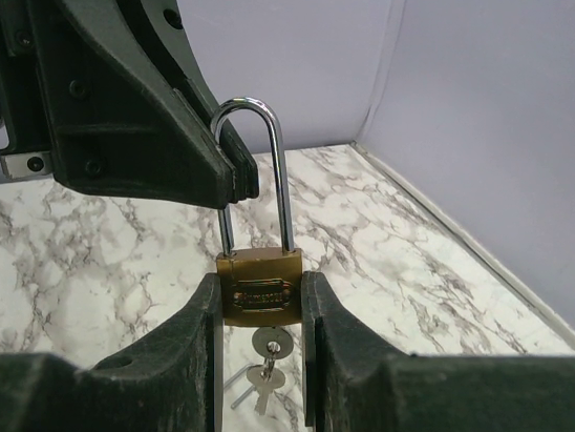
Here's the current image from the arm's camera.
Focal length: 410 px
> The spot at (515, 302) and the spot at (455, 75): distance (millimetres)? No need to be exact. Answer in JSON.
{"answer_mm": 377}
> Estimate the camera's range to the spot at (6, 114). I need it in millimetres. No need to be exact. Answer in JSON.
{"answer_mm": 156}
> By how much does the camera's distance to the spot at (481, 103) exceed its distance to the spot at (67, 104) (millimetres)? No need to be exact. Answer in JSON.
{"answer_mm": 508}
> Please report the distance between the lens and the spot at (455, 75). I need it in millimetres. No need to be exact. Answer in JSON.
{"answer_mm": 693}
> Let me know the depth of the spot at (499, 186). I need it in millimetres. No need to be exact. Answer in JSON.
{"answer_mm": 653}
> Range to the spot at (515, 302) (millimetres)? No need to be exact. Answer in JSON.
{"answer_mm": 599}
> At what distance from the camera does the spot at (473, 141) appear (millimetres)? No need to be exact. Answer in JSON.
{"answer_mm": 683}
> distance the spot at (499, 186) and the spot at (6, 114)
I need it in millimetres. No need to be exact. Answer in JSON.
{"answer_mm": 666}
